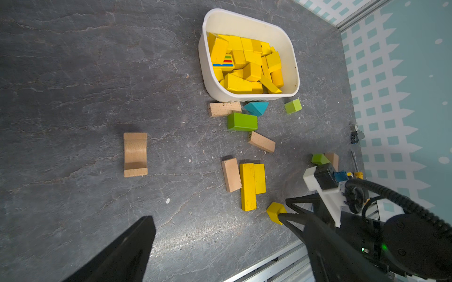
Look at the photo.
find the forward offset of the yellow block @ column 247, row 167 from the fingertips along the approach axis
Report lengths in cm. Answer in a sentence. Measured along the approach axis, the fingertips are short of the yellow block @ column 247, row 167 by 20.8 centimeters.
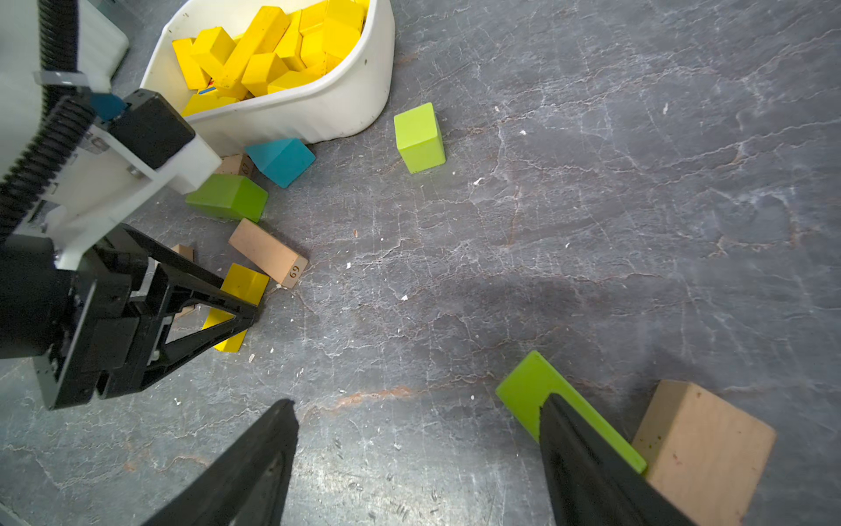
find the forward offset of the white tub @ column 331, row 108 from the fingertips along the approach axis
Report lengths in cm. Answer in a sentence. Measured along the approach axis, the fingertips are short of the white tub @ column 331, row 108 by 18.6 centimeters.
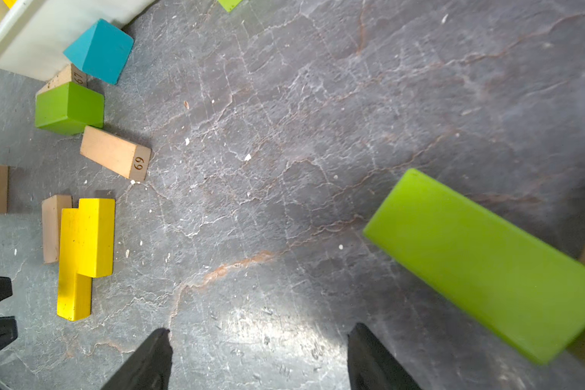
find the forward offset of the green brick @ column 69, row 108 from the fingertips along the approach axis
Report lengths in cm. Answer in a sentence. Measured along the approach axis, the fingertips are short of the green brick @ column 69, row 108 by 15.9 centimeters.
